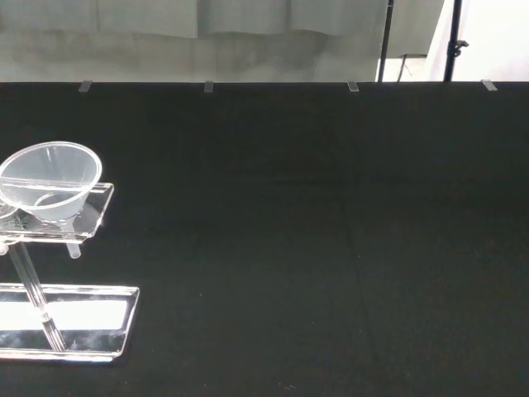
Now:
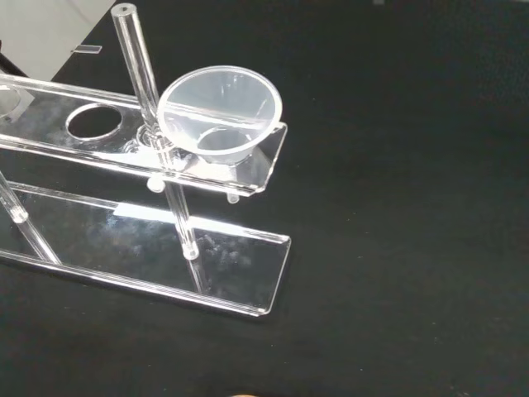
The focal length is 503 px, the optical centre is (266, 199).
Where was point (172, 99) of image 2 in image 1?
[9, 175]
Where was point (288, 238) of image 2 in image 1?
[136, 289]
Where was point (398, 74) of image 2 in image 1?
[225, 146]
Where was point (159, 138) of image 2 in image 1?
[0, 207]
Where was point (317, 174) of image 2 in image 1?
[161, 233]
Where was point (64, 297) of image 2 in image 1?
out of view
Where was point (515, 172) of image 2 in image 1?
[318, 211]
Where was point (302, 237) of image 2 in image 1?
[150, 286]
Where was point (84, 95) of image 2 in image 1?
out of view
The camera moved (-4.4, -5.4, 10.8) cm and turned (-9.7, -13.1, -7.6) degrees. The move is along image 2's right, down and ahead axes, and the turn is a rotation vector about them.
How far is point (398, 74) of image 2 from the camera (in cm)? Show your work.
Match in image 1: (225, 146)
Lens distortion: small
Without the rotation = (225, 146) rotated by (9.7, 13.1, 7.6) degrees = (355, 59)
Disparity in x = 355 - 398 = -43 px
Pixels from centre = 355 - 266 = 89 px
Depth = (focal length * move right - pixels from centre * move ahead) / disparity = (503 * (-4.4) - 89 * 10.8) / (-43) = (-2213.2 - 961.2) / (-43) = -3174.4 / (-43) = 73.8 cm
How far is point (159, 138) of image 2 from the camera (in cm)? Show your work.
Match in image 1: (0, 207)
Lens distortion: small
Without the rotation = (0, 207) rotated by (9.7, 13.1, 7.6) degrees = (137, 98)
Disparity in y = 98 - 138 = -40 px
Pixels from centre = 98 - 199 = -101 px
Depth = (focal length * move down - pixels from centre * move ahead) / disparity = (503 * (-5.4) - (-101) * 10.8) / (-40) = (-2716.2 - (-1090.8)) / (-40) = -1625.4 / (-40) = 40.6 cm
